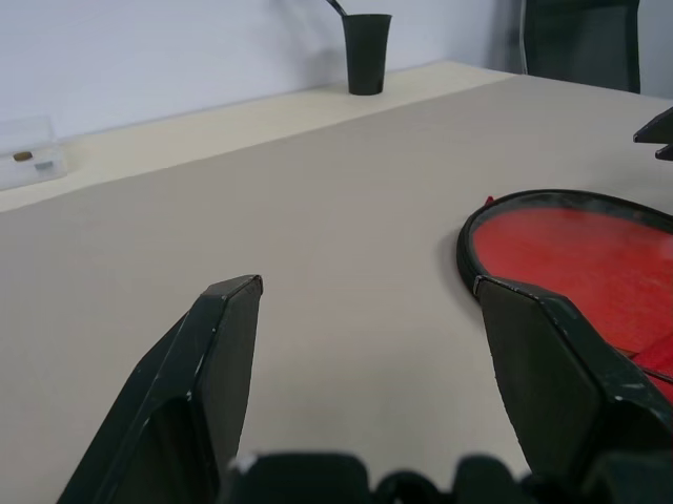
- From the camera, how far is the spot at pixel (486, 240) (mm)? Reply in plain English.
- Around 308 millimeters.
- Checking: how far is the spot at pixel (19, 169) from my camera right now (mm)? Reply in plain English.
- I'd estimate 472 millimeters.
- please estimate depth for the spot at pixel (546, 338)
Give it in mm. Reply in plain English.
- That's 71 millimeters.
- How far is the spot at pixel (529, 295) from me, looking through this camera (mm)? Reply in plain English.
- Maybe 77 millimeters.
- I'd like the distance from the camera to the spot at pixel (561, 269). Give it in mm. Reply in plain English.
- 282 millimeters, roughly.
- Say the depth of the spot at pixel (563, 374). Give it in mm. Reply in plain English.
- 66 millimeters.
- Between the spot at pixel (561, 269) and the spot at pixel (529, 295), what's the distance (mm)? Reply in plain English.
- About 237 millimeters, straight-line.
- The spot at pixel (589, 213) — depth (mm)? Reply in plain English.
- About 344 millimeters.
